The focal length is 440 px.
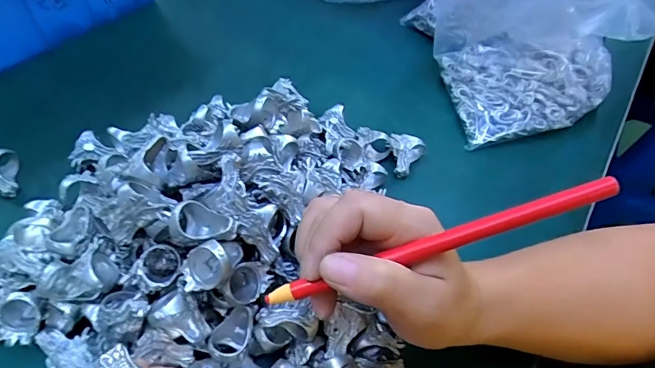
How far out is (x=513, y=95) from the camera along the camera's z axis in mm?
415

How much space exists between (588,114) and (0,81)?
581mm

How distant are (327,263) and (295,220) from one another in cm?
8.8

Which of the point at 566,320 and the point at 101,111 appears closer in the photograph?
the point at 566,320

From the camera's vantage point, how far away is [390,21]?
0.520 m

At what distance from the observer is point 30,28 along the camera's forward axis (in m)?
0.445

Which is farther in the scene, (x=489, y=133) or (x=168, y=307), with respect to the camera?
(x=489, y=133)

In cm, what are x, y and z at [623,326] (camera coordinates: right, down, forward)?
(18.2, 8.8, 26.9)

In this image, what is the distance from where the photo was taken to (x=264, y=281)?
0.278 m

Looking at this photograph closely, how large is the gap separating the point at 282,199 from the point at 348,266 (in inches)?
3.84

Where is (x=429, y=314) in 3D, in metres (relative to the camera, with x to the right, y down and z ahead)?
(0.047, 0.060, 0.201)

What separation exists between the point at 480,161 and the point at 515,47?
12.7 cm

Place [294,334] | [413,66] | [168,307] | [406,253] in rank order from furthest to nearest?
[413,66] → [294,334] → [168,307] → [406,253]

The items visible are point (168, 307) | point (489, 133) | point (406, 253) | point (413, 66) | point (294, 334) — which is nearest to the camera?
point (406, 253)

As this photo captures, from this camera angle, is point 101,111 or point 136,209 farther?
point 101,111

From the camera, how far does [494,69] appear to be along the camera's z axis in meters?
0.428

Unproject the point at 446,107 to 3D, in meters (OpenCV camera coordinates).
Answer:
(0.119, -0.077, 0.440)

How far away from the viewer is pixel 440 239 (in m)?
0.207

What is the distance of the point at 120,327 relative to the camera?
250 mm

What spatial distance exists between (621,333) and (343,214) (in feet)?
0.654

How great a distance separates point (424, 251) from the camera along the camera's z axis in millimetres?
207

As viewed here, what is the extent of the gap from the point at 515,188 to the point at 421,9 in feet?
0.754

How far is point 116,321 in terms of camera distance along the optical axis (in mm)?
249
